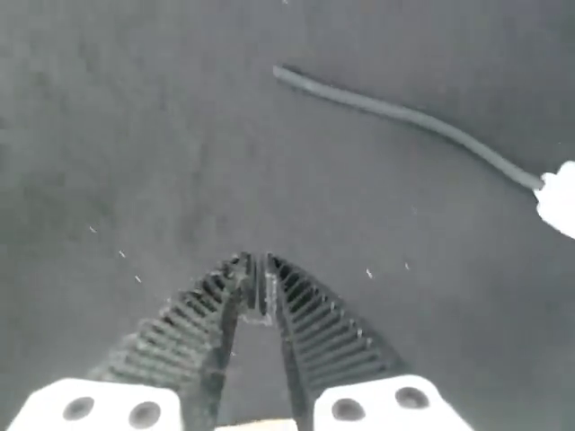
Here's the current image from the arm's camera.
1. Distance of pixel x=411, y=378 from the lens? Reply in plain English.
I'd estimate 3.1 inches.
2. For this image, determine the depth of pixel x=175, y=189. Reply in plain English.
Roughly 7.7 inches.
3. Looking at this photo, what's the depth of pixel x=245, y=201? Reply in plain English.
It's roughly 7.8 inches from the lens.
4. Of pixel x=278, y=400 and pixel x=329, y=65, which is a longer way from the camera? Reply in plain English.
I think pixel x=278, y=400.
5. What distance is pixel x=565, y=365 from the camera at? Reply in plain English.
Roughly 9.0 inches.
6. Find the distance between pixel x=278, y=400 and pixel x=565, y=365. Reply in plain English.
approx 6.5 inches
